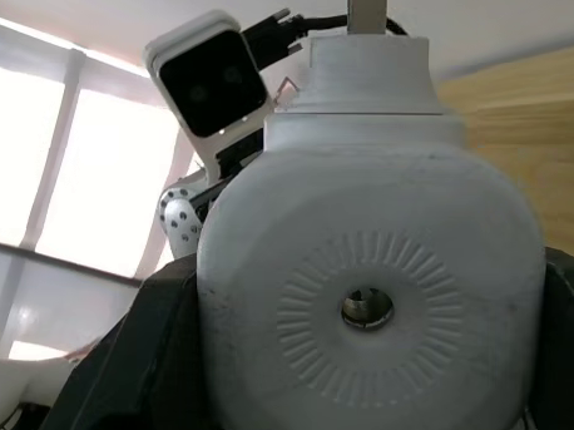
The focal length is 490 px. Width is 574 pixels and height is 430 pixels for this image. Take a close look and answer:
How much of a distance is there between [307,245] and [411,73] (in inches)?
1.41

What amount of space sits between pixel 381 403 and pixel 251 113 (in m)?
0.182

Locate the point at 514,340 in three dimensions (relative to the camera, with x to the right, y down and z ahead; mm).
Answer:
(37, 20, 77)

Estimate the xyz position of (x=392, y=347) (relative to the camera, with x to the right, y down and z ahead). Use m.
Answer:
(0.017, 0.022, 0.080)

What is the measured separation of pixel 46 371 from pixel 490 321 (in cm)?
29.4

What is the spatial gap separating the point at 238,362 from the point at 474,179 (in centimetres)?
4.8

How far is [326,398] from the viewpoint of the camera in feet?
0.268

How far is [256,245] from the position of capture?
7.7cm

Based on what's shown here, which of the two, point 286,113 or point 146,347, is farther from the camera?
point 286,113

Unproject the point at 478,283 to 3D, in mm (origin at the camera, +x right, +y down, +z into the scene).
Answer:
(30, 11, 76)

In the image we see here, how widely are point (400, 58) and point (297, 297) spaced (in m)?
0.045

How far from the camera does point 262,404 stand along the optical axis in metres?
0.083

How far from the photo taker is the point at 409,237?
7.6 cm

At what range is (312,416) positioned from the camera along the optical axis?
0.083 metres

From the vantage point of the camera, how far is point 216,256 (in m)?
0.079

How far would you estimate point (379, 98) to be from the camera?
0.085m

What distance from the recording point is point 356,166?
0.076 meters

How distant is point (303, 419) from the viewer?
0.083m

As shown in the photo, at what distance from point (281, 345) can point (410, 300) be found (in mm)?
22
